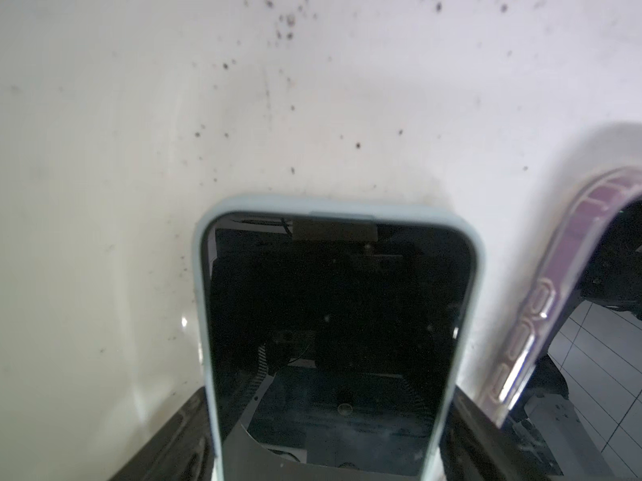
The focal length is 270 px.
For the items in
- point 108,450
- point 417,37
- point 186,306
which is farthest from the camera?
point 108,450

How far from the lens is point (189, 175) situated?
6.6cm

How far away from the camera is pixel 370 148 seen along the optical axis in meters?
0.06

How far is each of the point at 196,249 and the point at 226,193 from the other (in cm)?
1.7

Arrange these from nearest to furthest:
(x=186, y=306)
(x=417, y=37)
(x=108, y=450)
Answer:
1. (x=417, y=37)
2. (x=186, y=306)
3. (x=108, y=450)

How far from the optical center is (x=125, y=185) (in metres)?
0.07

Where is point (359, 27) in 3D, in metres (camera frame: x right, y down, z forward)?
(0.008, -0.041, 0.056)

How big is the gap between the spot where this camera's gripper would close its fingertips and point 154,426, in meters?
0.06

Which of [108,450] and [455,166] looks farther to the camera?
[108,450]

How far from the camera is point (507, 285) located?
7.8cm

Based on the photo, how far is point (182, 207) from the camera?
69 mm

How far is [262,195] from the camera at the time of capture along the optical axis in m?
0.07

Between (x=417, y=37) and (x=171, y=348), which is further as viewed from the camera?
(x=171, y=348)

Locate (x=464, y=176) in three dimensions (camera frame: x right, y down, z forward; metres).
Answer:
(0.035, -0.015, 0.067)

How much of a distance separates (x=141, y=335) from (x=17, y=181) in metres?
0.05

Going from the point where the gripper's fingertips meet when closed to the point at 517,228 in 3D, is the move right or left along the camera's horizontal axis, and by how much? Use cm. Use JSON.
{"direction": "right", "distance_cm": 5.3}

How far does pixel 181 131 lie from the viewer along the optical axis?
6.2 cm

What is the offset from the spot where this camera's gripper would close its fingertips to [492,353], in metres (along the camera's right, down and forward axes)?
(0.056, -0.017, -0.008)

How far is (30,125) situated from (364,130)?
0.255 ft

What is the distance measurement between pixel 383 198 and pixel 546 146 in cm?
3.8

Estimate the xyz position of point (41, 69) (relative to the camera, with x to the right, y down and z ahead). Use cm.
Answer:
(-6.0, -3.5, 5.7)

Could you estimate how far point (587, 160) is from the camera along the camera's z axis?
6.5cm

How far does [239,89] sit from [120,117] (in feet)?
0.09

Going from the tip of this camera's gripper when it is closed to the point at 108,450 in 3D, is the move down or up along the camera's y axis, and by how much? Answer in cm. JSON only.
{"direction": "down", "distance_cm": 2.4}

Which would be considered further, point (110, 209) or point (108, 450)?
point (108, 450)

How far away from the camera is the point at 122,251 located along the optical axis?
0.240 ft
